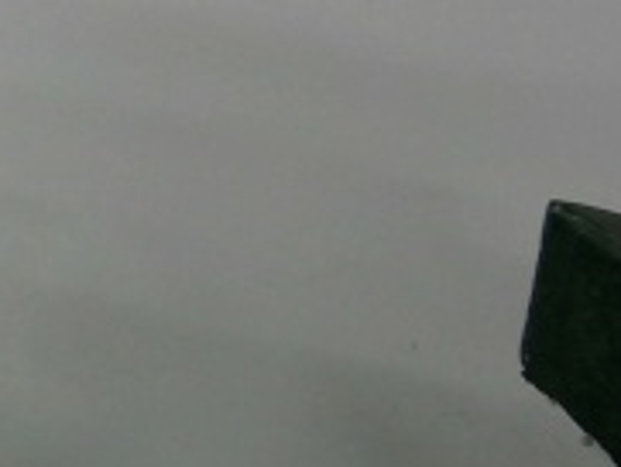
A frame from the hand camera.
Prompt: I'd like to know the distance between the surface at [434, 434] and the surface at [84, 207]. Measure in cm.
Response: 6.8 cm

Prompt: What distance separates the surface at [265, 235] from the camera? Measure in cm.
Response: 13.4 cm

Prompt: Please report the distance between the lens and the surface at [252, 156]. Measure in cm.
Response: 14.1 cm

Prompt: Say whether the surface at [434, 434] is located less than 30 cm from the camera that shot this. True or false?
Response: true

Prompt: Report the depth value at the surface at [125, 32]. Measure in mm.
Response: 150 mm

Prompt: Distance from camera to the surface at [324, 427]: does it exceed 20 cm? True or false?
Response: false

